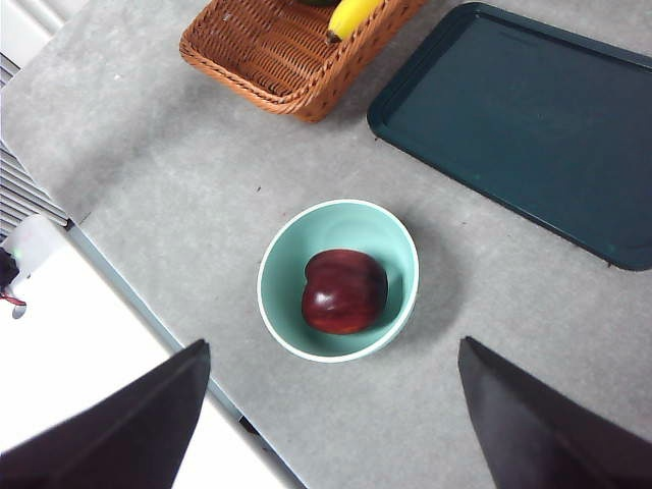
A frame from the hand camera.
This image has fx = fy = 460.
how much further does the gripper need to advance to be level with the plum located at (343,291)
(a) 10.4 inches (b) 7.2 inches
(b) 7.2 inches
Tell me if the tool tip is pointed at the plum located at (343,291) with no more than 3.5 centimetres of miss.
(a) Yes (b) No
(b) No
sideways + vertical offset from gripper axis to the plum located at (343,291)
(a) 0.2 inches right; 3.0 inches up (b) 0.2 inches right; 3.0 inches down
(b) 0.2 inches right; 3.0 inches down
